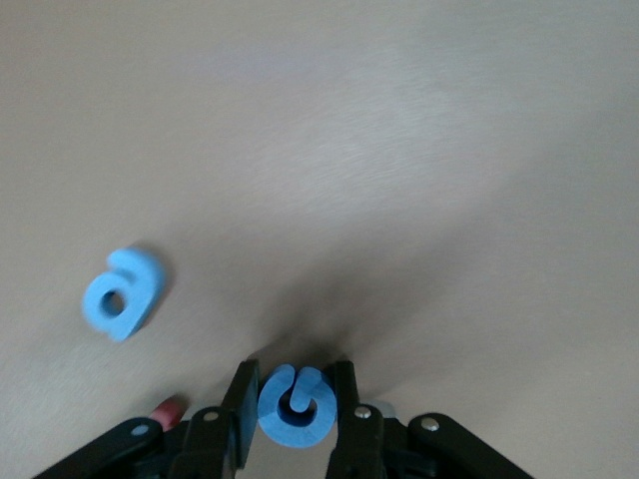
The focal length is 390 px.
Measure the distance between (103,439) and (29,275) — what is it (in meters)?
0.087

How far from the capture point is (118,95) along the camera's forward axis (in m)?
0.148

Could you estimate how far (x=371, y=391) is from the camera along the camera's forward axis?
0.155 meters

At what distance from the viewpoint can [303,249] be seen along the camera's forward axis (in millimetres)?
152

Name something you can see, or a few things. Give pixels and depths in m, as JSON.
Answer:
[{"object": "blue letter", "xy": [295, 406], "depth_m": 0.144}]

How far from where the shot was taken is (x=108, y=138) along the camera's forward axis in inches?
5.90

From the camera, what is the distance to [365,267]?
152 mm

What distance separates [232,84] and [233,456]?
0.130 meters

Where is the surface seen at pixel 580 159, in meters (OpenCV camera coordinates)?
(0.099, -0.031, 0.146)

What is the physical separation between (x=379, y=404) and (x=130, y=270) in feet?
0.367

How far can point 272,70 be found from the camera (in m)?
0.147

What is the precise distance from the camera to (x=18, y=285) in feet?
0.508

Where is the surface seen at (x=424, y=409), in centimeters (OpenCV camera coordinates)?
(4.2, 6.8, 15.5)

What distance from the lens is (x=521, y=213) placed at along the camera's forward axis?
14.8 centimetres

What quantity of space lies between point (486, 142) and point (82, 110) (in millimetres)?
157
